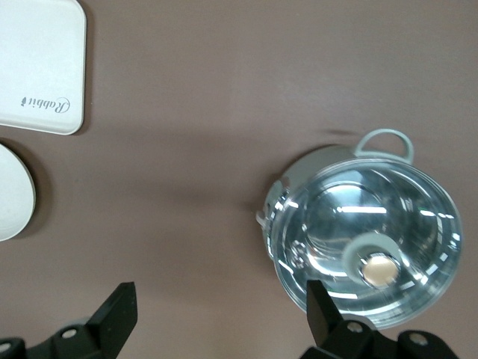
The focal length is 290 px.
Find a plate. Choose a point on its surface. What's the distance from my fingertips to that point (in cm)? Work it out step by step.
Where the fingertips would meet: at (221, 286), depth ≈ 16.4 cm
Plate: at (17, 187), depth ≈ 52.9 cm
Ahead = object depth - fingertip depth = 52.9 - 16.4 = 36.5 cm
Right of the fingertips ≈ -40.2 cm
Down from the fingertips ≈ -4.7 cm
Straight-line distance = sqrt(ahead^2 + right^2 + down^2) = sqrt(36.5^2 + (-40.2)^2 + (-4.7)^2) = 54.5 cm
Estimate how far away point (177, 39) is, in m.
0.46
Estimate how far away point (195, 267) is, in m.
0.55
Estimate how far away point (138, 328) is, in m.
0.59
